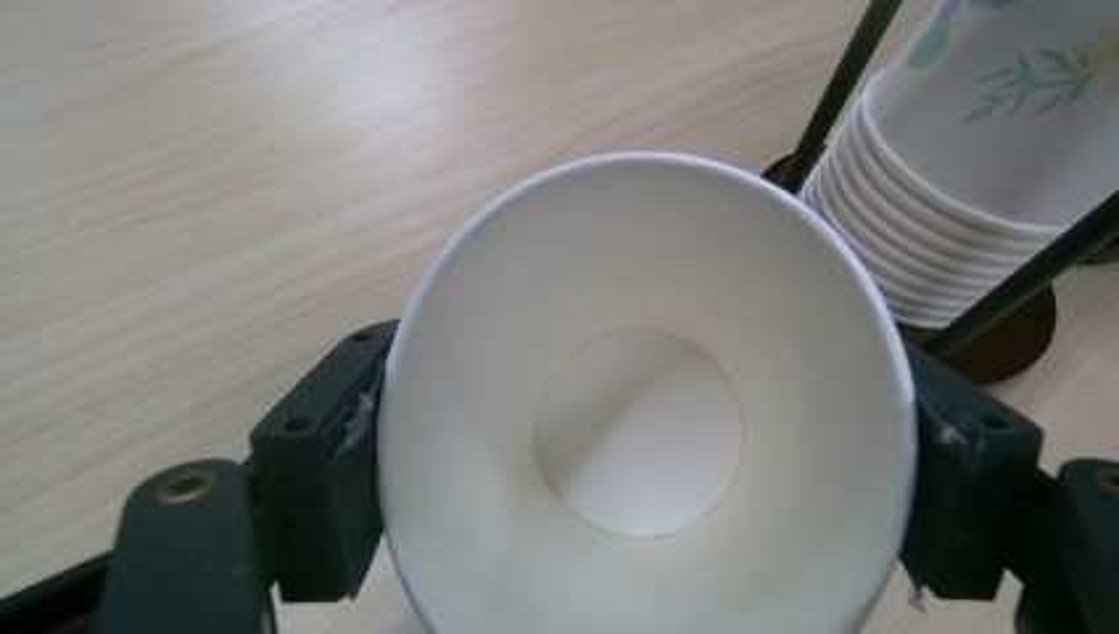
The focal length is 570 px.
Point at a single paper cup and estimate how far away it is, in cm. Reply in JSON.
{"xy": [647, 408], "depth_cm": 11.5}
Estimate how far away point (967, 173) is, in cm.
14.1
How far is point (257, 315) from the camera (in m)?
0.175
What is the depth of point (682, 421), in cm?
11.3
